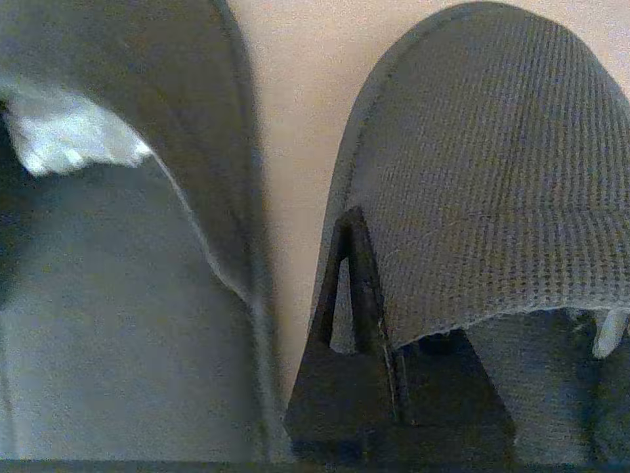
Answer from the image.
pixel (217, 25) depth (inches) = 6.8
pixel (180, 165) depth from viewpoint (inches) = 5.9
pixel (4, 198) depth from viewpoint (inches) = 6.7
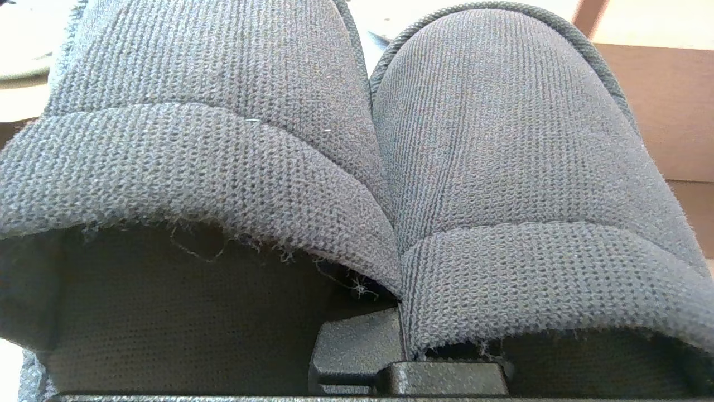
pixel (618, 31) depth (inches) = 22.3
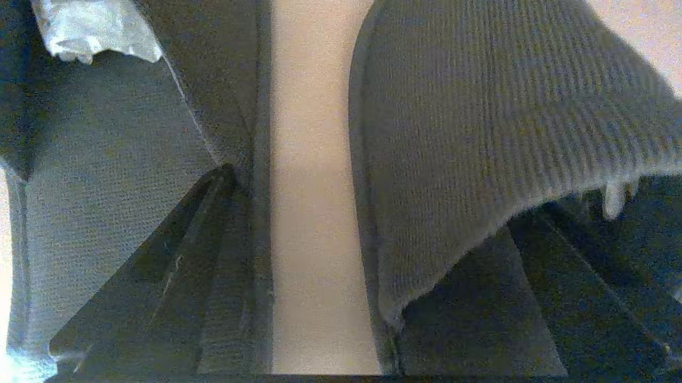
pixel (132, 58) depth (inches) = 5.8
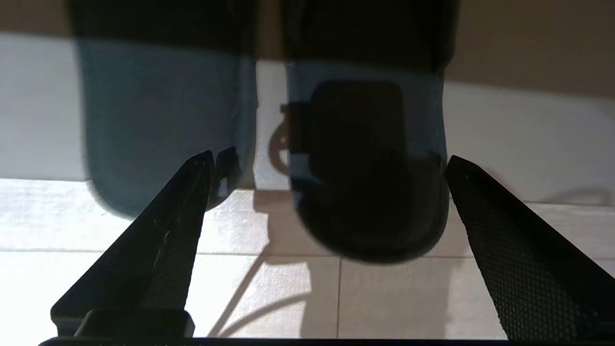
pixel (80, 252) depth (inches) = 8.5
